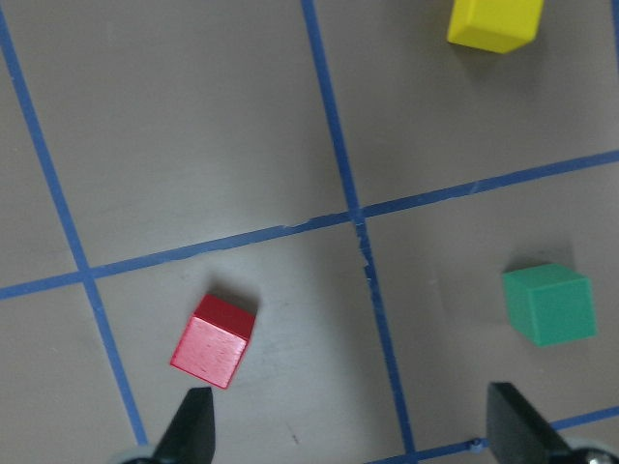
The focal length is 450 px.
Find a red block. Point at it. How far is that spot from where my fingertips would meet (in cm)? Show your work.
Where the fingertips would meet: pixel (346, 394), depth ≈ 16.0 cm
Red block: pixel (214, 342), depth ≈ 35.8 cm
Ahead = object depth - fingertip depth = 35.8 - 16.0 = 19.8 cm
Right of the fingertips ≈ -9.0 cm
Down from the fingertips ≈ 3.0 cm
Straight-line distance = sqrt(ahead^2 + right^2 + down^2) = sqrt(19.8^2 + (-9.0)^2 + 3.0^2) = 22.0 cm
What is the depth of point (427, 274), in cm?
39.9
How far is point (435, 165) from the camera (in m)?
0.38
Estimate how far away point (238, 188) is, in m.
0.38
